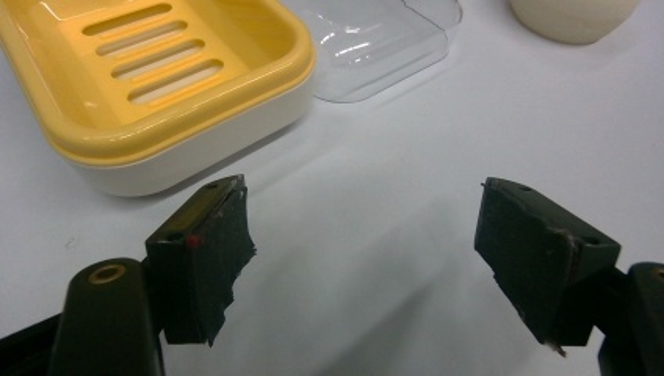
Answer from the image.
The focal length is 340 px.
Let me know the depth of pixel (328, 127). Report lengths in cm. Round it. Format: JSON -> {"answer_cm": 15}
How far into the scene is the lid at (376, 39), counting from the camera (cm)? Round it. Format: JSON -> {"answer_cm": 19}
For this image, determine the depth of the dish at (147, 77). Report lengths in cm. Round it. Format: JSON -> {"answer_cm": 15}
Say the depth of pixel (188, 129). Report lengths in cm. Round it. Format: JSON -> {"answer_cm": 11}
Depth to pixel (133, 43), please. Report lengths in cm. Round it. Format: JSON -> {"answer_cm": 16}
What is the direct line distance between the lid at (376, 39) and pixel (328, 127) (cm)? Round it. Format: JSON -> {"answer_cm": 7}
